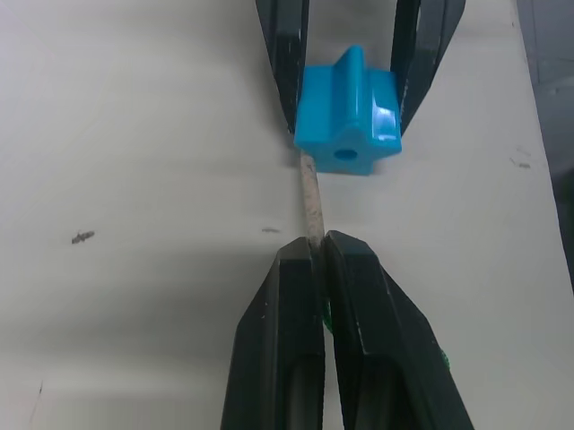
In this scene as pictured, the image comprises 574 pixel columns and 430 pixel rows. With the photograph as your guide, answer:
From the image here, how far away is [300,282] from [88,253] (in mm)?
80

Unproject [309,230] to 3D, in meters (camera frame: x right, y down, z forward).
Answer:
(0.007, 0.005, 0.112)

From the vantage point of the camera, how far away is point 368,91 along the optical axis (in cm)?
10.6

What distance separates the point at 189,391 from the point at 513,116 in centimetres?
15.1

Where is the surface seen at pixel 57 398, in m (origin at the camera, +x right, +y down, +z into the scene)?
(-0.066, 0.054, 0.101)

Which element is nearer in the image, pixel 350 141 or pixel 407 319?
pixel 407 319

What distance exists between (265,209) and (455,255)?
0.215 ft

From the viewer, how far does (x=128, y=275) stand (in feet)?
0.365

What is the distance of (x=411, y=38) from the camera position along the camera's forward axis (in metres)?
0.100

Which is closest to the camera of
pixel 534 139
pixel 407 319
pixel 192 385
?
pixel 407 319

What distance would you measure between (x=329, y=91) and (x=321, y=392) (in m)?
0.086

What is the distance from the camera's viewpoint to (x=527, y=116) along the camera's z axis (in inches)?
5.38

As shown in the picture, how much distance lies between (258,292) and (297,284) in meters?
0.011

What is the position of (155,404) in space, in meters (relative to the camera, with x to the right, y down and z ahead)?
(-0.037, 0.054, 0.098)

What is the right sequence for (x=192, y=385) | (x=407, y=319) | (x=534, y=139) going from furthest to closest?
(x=534, y=139) > (x=192, y=385) > (x=407, y=319)

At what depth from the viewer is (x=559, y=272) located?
0.118 m

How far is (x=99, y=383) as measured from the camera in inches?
4.00

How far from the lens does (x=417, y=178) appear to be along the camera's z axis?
12.4 cm

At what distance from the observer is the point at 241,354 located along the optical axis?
2.42 inches

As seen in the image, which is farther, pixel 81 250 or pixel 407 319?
pixel 81 250

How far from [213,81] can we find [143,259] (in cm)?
7.0

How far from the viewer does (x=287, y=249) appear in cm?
8.8

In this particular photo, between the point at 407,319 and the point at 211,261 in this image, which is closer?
the point at 407,319
